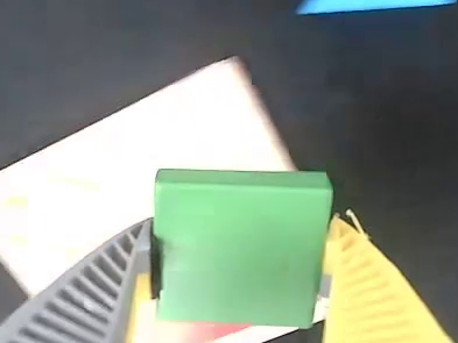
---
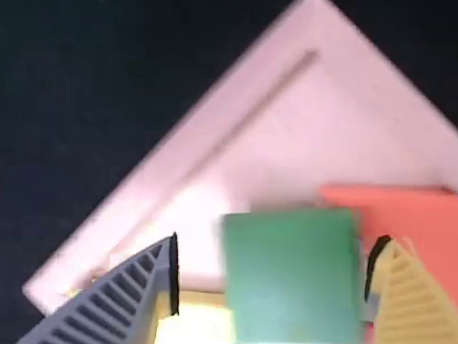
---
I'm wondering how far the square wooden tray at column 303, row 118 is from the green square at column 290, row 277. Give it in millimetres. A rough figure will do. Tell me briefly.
Looks like 43 millimeters.
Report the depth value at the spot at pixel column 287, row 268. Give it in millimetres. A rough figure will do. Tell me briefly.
Looks like 128 millimeters.
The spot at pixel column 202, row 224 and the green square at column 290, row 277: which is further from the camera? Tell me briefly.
I'd go with the spot at pixel column 202, row 224.
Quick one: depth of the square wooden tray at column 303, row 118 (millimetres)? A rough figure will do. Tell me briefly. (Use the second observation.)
Approximately 139 millimeters.
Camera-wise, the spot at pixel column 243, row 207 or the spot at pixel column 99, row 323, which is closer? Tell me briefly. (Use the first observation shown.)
Looks like the spot at pixel column 99, row 323.
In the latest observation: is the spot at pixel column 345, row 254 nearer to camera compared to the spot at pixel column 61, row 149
yes
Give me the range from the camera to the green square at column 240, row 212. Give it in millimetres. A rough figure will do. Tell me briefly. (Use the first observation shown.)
It's about 115 millimeters away.
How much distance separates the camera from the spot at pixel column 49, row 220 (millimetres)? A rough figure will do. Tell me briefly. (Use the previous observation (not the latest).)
Estimated at 218 millimeters.
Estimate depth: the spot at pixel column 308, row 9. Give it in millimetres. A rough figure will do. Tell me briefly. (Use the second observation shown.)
That's 131 millimeters.
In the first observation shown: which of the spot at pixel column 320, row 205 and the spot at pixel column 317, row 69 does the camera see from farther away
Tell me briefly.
The spot at pixel column 317, row 69 is farther.
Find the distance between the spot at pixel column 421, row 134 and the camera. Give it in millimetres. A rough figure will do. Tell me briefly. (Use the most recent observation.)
134 millimeters or so.
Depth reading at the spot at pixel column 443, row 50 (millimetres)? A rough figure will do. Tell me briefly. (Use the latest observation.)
133 millimeters, roughly.
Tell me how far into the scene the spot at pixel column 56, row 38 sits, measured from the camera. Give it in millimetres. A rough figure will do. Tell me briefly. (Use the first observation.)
Roughly 187 millimeters from the viewpoint.
